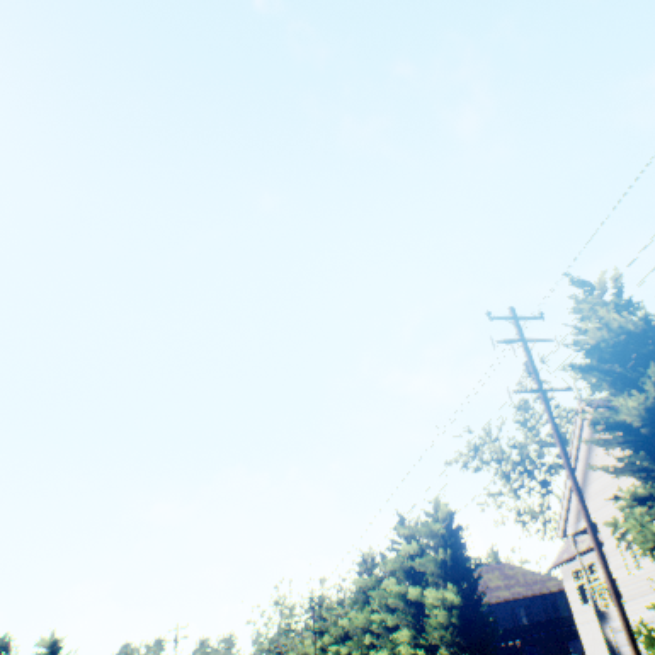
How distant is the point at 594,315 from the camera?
16.1 meters

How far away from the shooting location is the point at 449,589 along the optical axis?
89.5ft

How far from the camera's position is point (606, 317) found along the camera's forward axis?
47.5 feet

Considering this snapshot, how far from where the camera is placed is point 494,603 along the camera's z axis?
57.6 meters

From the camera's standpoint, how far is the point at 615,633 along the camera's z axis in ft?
74.9

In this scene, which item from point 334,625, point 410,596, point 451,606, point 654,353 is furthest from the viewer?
point 334,625

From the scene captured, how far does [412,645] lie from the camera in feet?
103

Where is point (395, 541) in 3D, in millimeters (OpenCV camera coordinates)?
(4552, 13142, 34897)

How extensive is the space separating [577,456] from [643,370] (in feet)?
39.3

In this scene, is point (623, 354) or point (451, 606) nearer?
point (623, 354)

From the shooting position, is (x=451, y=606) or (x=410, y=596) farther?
(x=410, y=596)

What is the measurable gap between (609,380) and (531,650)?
175ft

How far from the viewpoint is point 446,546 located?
93.2 ft

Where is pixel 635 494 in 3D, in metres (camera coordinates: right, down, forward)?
(7.79, 4.17, 13.09)

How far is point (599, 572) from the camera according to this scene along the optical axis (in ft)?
101

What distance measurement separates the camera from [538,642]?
5646 centimetres

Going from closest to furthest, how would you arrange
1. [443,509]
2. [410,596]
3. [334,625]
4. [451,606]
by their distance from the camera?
1. [451,606]
2. [443,509]
3. [410,596]
4. [334,625]

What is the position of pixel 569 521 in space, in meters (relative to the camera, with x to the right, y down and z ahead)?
(11.79, 9.29, 25.72)

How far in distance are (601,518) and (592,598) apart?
3.85m

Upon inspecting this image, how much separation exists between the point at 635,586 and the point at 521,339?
12.9 meters

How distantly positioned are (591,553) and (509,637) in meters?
29.7

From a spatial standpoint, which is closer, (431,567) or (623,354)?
(623,354)

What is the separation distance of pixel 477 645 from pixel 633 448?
55.4 ft
